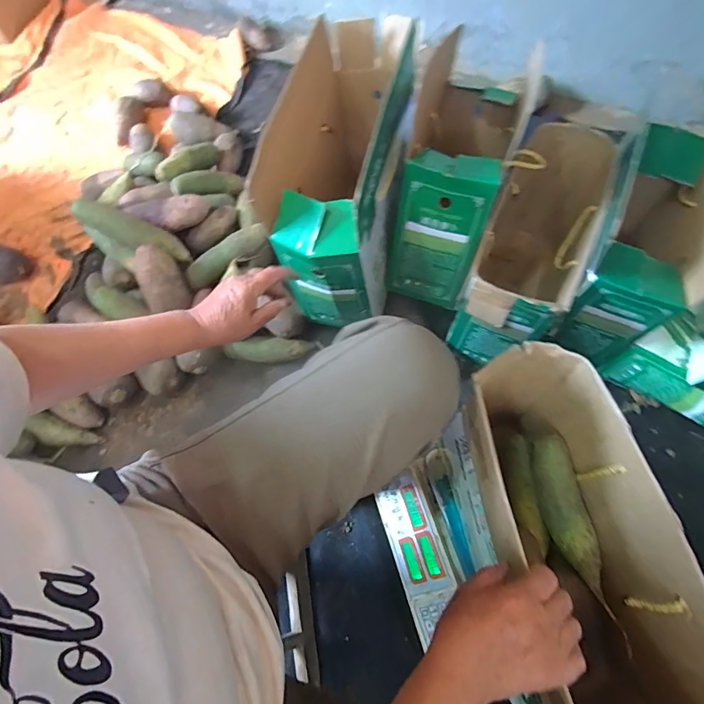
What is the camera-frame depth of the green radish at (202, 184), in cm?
95.5
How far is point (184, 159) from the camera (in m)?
0.95
